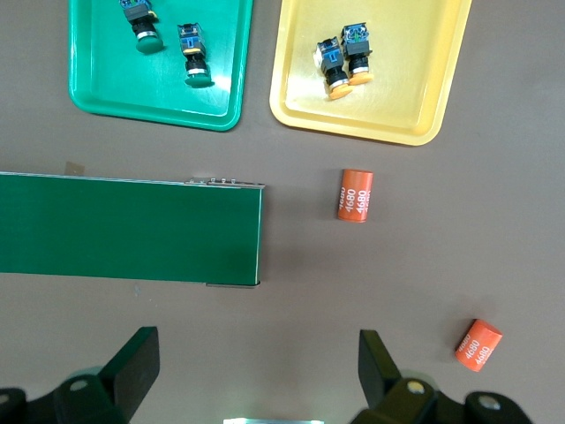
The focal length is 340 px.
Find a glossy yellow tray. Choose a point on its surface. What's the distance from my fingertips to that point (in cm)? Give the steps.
Where the fingertips would meet: at (262, 337), depth ~ 16.4 cm
Glossy yellow tray: at (417, 34), depth ~ 51.6 cm
Forward = object depth - fingertip depth = 51.6 - 16.4 = 35.2 cm
Right of the fingertips ~ 21.2 cm
Down from the fingertips ~ -33.2 cm
Straight-line distance = sqrt(forward**2 + right**2 + down**2) = sqrt(35.2**2 + 21.2**2 + (-33.2)**2) = 52.8 cm
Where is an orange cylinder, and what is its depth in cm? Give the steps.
Position in the image: (356, 183)
Opposite edges: (351, 221), (359, 169)
Size in pixels = sqrt((359 - 351)**2 + (221 - 169)**2) = 53 px
Actual size ~ 8.1 cm
Depth = focal length * actual size / size in pixels = 340 * 8.1 / 53 = 52.0 cm
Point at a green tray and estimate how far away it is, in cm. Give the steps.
Position in the image: (116, 79)
Opposite edges: (69, 65), (244, 65)
Size in pixels = 244 - 69 = 175 px
Actual size ~ 25.4 cm
Depth = focal length * actual size / size in pixels = 340 * 25.4 / 175 = 49.3 cm
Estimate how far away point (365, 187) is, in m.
0.53
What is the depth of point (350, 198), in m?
0.53
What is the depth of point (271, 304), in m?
0.61
